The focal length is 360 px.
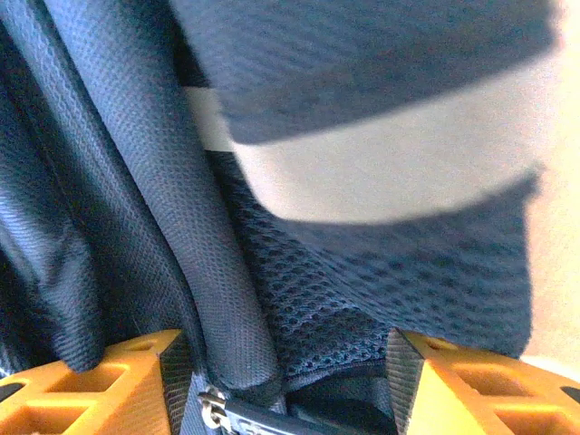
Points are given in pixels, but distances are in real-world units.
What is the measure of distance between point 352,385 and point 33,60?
109mm

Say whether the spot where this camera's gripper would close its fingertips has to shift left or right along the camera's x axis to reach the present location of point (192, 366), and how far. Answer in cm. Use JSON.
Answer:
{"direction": "left", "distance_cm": 2.6}

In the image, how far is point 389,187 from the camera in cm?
6.3

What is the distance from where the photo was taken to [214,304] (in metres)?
0.082

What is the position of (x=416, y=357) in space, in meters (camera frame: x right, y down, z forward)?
(0.027, 0.030, 0.075)

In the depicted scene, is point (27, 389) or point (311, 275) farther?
point (311, 275)

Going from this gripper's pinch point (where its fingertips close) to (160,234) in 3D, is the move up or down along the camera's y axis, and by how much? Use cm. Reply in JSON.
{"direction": "up", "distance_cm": 3.0}

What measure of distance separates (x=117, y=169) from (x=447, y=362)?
0.254 feet

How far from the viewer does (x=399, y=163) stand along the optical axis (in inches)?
2.39

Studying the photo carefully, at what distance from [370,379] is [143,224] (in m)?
0.075

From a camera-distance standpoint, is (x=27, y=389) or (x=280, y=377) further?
(x=280, y=377)

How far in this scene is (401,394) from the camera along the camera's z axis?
0.278ft

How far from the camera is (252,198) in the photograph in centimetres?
8.1

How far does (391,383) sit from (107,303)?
75 millimetres

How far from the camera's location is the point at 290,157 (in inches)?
2.49

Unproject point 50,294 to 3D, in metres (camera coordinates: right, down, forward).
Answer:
(-0.048, 0.016, 0.071)

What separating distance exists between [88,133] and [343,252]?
55 mm

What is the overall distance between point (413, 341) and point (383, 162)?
4.4cm

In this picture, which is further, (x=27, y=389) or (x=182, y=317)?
(x=182, y=317)

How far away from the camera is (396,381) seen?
0.088 meters

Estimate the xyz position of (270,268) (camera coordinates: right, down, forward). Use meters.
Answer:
(-0.004, 0.013, 0.087)

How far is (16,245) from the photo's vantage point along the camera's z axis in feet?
0.223

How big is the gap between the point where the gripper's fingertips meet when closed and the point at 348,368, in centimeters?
1.8

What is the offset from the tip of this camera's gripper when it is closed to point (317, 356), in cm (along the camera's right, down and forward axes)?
(0.7, 0.4, 0.2)

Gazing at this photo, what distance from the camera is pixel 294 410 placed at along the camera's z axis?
0.104 metres
